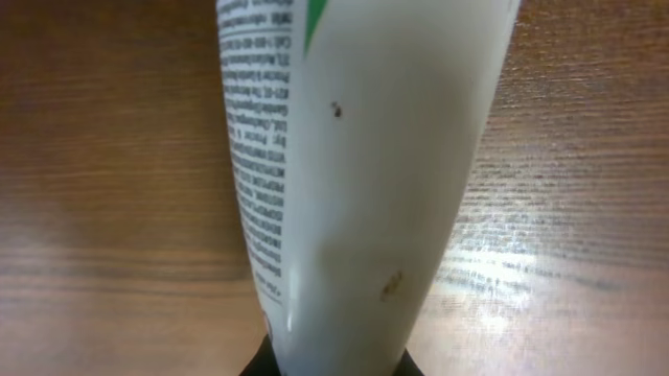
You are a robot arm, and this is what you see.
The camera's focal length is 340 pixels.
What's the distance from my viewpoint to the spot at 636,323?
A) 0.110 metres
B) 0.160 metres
B
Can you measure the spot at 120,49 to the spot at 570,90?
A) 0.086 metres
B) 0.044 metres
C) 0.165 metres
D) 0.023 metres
C
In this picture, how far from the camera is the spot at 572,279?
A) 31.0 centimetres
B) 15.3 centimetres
B
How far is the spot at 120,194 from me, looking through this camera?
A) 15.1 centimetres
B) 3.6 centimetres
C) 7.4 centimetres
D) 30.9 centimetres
A
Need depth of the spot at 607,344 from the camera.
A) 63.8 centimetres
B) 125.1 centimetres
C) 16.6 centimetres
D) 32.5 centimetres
C
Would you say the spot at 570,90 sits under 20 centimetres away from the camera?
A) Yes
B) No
A
